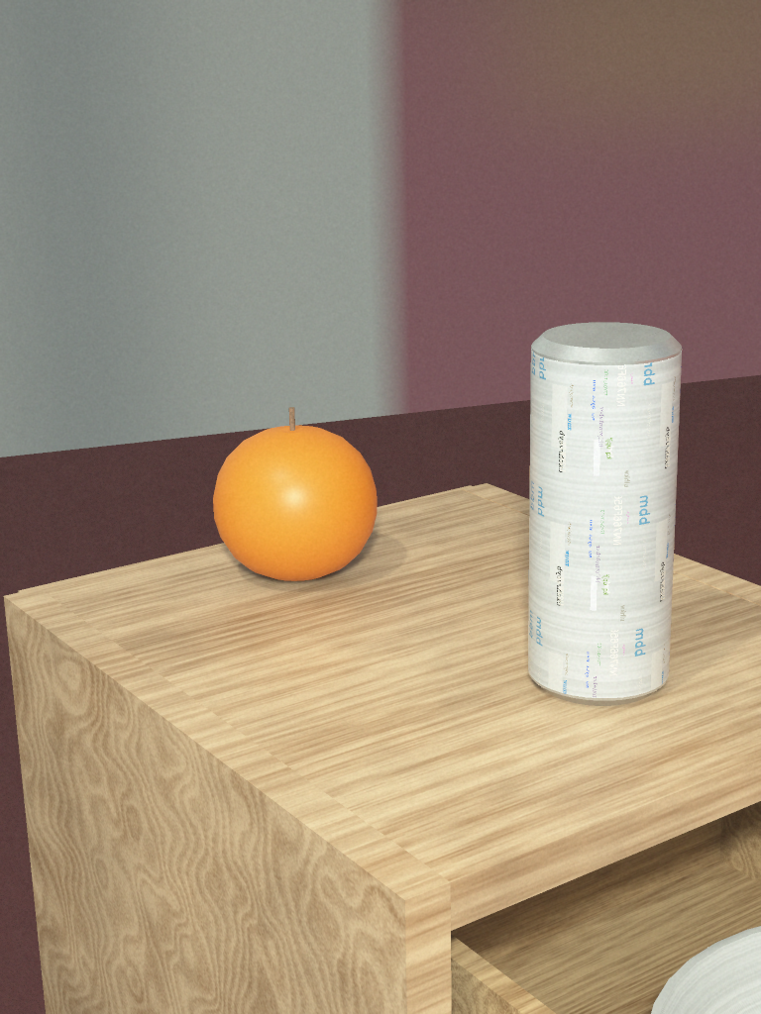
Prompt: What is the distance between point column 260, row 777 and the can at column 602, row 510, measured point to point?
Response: 150 millimeters

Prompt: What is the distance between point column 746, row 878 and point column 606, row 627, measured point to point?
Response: 182 millimeters

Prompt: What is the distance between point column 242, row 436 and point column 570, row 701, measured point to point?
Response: 4748 millimeters

